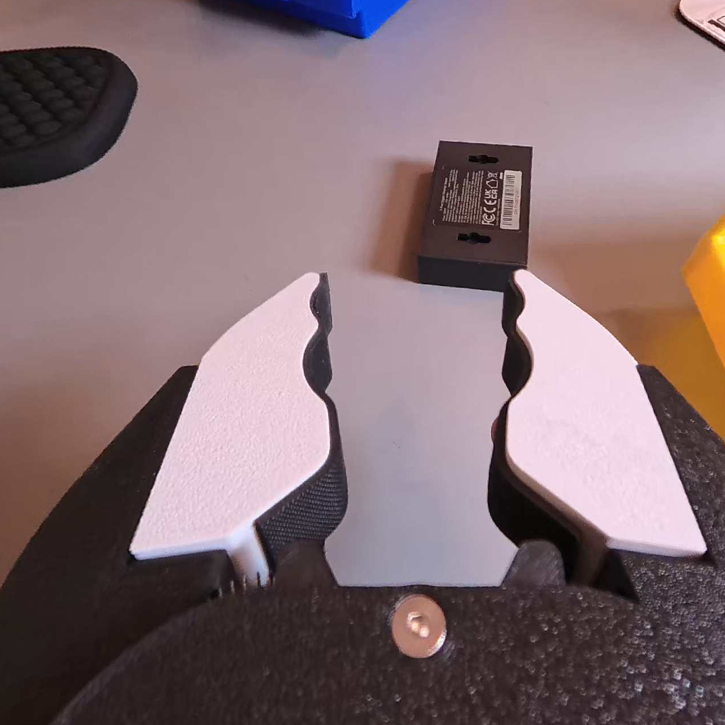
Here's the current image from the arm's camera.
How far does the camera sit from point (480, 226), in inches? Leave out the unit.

8.4

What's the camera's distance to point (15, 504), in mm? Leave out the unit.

225

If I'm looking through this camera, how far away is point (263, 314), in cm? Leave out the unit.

11.0

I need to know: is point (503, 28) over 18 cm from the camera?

yes

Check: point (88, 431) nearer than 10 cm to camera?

no

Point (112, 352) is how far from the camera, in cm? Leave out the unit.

24.8

